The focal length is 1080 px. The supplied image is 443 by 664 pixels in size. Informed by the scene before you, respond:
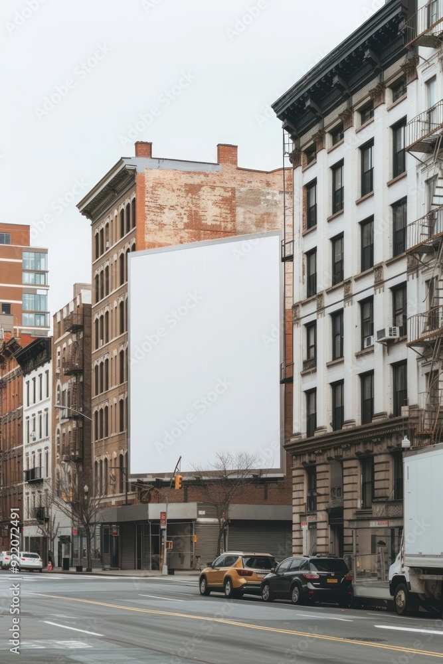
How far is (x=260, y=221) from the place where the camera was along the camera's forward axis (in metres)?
75.5

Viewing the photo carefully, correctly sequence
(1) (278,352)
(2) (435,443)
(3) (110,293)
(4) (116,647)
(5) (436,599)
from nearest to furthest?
(4) (116,647), (5) (436,599), (2) (435,443), (1) (278,352), (3) (110,293)

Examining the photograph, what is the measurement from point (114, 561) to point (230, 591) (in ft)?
139

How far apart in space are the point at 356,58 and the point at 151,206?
30496 millimetres

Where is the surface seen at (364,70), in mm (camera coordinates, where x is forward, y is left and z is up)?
(45188, -5999, 10929)

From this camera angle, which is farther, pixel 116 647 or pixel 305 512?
pixel 305 512

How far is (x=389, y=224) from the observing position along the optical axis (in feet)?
142

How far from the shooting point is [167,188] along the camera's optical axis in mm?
74062

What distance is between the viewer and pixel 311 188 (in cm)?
5125

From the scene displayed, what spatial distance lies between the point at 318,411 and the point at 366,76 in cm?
1467

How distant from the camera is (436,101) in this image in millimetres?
39844

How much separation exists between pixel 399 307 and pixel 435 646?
25.8m

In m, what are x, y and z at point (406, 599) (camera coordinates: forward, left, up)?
(26.83, -4.60, -6.64)

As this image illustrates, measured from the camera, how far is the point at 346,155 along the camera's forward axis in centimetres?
4697

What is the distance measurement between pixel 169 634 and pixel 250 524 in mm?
48761

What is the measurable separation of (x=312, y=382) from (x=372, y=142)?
11.4 metres

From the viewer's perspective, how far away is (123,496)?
73812 mm

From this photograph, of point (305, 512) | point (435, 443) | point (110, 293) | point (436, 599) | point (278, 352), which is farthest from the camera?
point (110, 293)

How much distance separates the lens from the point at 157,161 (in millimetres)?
74062

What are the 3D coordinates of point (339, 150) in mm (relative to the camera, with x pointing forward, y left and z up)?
(47906, -5212, 8053)

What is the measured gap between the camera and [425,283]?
39.8 meters

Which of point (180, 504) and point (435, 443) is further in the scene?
point (180, 504)

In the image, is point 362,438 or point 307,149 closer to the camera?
point 362,438
